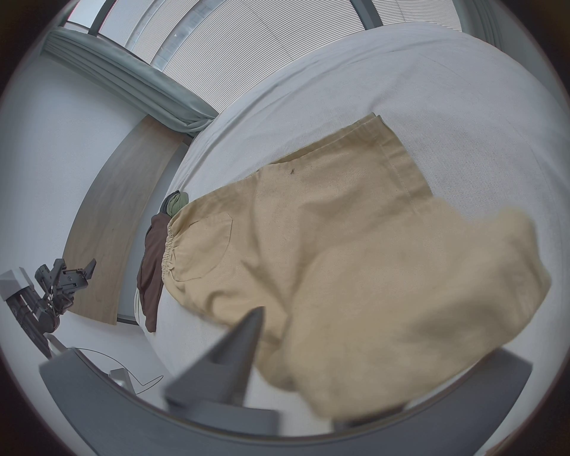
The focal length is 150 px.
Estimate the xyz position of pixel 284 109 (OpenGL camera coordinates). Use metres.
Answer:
(0.001, 0.295, -0.324)

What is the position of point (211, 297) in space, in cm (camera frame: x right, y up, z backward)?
(-9.0, -8.4, -17.0)

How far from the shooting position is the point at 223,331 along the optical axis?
18.3cm

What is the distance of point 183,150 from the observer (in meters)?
1.041

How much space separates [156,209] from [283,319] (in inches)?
43.61

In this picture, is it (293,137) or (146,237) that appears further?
(146,237)

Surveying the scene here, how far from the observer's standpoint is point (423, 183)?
10.7 cm

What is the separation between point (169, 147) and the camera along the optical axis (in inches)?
37.01

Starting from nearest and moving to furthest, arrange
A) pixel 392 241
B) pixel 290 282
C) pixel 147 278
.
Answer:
pixel 392 241
pixel 290 282
pixel 147 278

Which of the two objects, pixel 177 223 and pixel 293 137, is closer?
pixel 293 137

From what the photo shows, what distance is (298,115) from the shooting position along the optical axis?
10.74 inches

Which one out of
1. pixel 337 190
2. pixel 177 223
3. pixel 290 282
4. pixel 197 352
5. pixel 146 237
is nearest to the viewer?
pixel 290 282

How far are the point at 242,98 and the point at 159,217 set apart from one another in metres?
0.867

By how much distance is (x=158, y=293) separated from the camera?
37.0cm

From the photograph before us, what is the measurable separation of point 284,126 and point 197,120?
117.6cm

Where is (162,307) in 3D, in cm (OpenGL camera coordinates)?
(-34.8, -22.5, -33.9)

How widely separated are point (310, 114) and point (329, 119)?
0.197 feet

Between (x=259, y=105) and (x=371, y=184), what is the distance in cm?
53.4

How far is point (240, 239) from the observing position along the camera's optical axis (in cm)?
22.7

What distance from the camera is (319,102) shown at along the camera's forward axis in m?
0.252

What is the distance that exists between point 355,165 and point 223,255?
0.215m

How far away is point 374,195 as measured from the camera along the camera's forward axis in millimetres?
135
